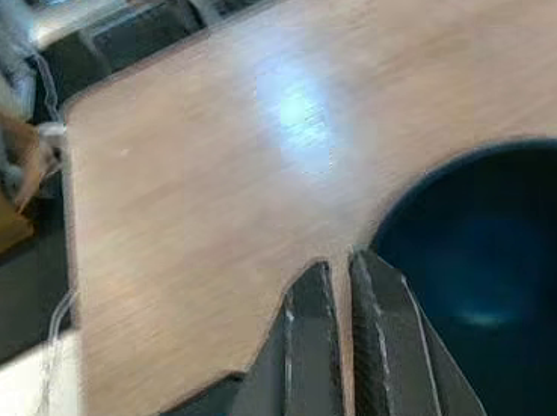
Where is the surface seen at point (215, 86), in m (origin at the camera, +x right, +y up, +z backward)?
(-0.052, 0.099, -0.498)

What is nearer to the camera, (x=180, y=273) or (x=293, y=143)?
(x=180, y=273)

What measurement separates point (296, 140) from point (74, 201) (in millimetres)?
167

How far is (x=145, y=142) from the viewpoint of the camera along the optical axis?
466 millimetres

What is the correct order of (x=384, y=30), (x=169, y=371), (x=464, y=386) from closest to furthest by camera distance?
1. (x=464, y=386)
2. (x=169, y=371)
3. (x=384, y=30)

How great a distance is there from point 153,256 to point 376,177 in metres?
0.134

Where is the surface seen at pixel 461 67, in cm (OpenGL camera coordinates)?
(11.6, 9.0, -38.5)

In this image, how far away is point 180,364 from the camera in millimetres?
277

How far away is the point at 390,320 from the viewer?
7.8cm

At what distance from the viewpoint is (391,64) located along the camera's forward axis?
1.383ft

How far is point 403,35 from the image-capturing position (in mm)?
449

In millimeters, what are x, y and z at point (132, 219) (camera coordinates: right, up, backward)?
(-93, -7, -389)

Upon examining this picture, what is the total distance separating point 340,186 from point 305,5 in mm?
290

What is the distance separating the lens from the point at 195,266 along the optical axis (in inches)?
12.98

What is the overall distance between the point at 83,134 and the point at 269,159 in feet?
0.686

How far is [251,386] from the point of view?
75 millimetres

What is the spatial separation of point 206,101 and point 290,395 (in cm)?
42.9

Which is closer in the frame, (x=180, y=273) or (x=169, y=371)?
(x=169, y=371)

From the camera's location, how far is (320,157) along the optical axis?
36.6cm

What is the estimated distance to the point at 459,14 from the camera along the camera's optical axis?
17.45 inches

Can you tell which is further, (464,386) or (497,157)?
(497,157)

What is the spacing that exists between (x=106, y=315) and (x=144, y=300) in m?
0.022

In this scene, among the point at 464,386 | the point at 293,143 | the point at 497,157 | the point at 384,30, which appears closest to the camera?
the point at 464,386
